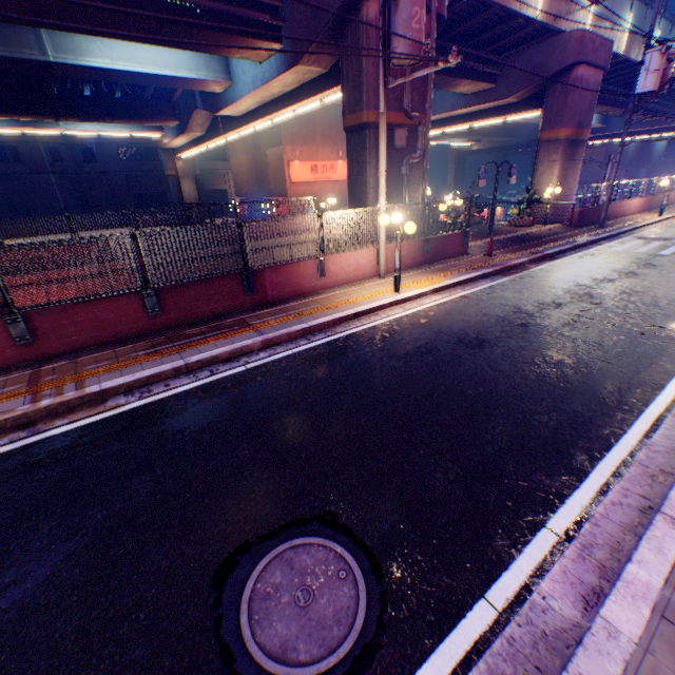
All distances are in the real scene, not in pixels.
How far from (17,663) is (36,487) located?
2.08 meters

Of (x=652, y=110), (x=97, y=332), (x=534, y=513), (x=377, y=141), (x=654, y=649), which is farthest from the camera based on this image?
(x=652, y=110)

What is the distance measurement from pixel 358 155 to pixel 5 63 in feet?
46.1

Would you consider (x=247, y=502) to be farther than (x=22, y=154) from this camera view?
No

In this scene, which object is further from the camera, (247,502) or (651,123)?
(651,123)

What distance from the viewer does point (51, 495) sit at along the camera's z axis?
396cm

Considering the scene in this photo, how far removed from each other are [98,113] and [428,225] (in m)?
24.4

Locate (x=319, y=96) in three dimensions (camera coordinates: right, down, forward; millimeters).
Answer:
(-771, -10069, 14102)

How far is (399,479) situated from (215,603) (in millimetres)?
2127

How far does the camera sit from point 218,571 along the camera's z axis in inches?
121

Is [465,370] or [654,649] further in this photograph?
[465,370]

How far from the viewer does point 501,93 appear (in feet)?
64.8

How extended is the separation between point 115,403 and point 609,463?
280 inches

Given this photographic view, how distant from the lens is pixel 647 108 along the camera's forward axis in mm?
33312

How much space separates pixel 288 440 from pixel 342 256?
698 cm

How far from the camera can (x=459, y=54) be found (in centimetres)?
1770

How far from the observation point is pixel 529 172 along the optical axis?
2906 inches

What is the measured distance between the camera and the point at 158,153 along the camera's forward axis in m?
42.8

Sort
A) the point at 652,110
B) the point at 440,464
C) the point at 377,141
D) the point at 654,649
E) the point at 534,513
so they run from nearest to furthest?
the point at 654,649 < the point at 534,513 < the point at 440,464 < the point at 377,141 < the point at 652,110

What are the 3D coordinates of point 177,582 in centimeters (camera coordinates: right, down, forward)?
(-142, 217, 299)

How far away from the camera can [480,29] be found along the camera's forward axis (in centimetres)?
1619

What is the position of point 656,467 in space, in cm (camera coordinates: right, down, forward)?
(364, 149, 385)

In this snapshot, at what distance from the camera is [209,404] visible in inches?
216
